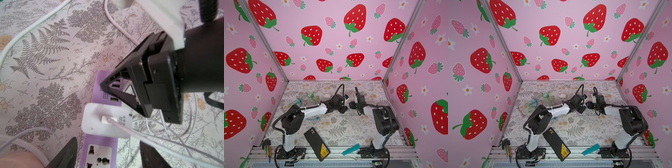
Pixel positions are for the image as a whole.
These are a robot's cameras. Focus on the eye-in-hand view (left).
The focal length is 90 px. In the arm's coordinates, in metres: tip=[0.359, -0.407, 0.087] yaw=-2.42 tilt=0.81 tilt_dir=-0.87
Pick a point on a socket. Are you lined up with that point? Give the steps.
Socket: pixel (101, 140)
Where the gripper would land if lowered vertically: (108, 136)
Offset right in the image ≈ -0.010 m
Offset up in the image ≈ -0.006 m
Image right, in the arm's axes = (cos(yaw), sin(yaw)) = (cos(-2.42), sin(-2.42)) = (-0.751, -0.661)
Image up, in the arm's axes = (-sin(yaw), cos(yaw)) = (0.661, -0.751)
Move = offset right × image right + offset up × image up = -0.010 × (-0.751, -0.661) + (-0.006) × (0.661, -0.751) = (0.004, 0.011) m
New position = tip + move = (0.359, -0.407) + (0.004, 0.011) = (0.363, -0.396) m
Distance to move = √(0.004² + 0.011²) = 0.012 m
Lined up (within 0.02 m)? 0.012 < 0.02, so yes
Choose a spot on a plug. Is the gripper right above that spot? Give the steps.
Plug: pixel (95, 124)
Where the gripper would land if lowered vertically: (108, 136)
Offset right in the image ≈ -0.014 m
Offset up in the image ≈ 0.014 m
Image right, in the arm's axes = (cos(yaw), sin(yaw)) = (cos(-2.42), sin(-2.42)) = (-0.751, -0.661)
Image up, in the arm's axes = (-sin(yaw), cos(yaw)) = (0.661, -0.751)
Move = offset right × image right + offset up × image up = -0.014 × (-0.751, -0.661) + 0.014 × (0.661, -0.751) = (0.020, -0.001) m
New position = tip + move = (0.359, -0.407) + (0.020, -0.001) = (0.379, -0.408) m
Distance to move = √(0.020² + (-0.001)²) = 0.02002 m
Lined up (within 0.02 m)? 0.02002 ≥ 0.02, so no
